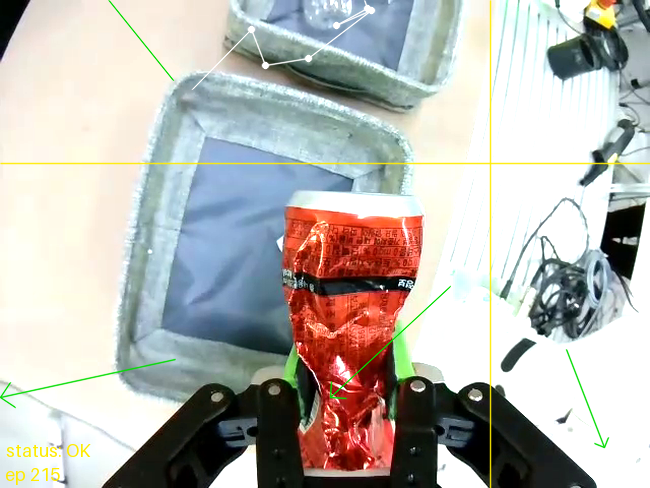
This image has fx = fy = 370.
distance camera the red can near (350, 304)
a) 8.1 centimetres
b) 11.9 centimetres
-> b) 11.9 centimetres
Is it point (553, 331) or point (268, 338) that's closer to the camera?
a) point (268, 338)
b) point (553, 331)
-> a) point (268, 338)
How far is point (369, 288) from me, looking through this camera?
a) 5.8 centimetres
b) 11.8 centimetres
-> b) 11.8 centimetres
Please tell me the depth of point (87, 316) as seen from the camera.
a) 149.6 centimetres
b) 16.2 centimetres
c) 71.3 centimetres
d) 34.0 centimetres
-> d) 34.0 centimetres
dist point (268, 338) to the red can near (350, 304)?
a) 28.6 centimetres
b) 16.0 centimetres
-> a) 28.6 centimetres
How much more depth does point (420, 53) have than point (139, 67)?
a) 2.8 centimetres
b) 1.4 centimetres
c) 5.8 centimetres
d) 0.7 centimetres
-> c) 5.8 centimetres
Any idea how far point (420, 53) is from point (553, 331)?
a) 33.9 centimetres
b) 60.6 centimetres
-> b) 60.6 centimetres
